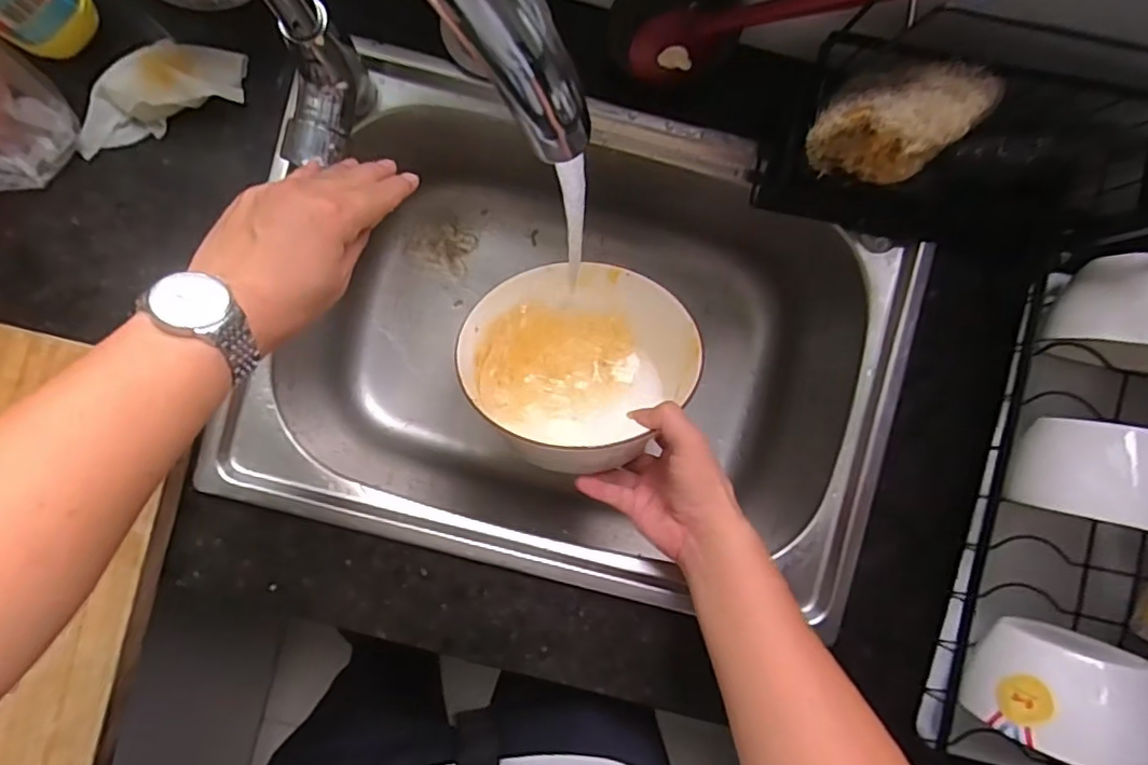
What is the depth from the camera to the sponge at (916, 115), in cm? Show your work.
Edges: (820, 175), (963, 62)
Physical span parallel to the image plane ≈ 10.9 cm
Span in the image = √((963 - 820)² + (175 - 62)²) = 182 px
Focal length ≈ 650 px
Distance = focal length · physical span / span in the image = 650 · 10.9 / 182 = 38.9 cm
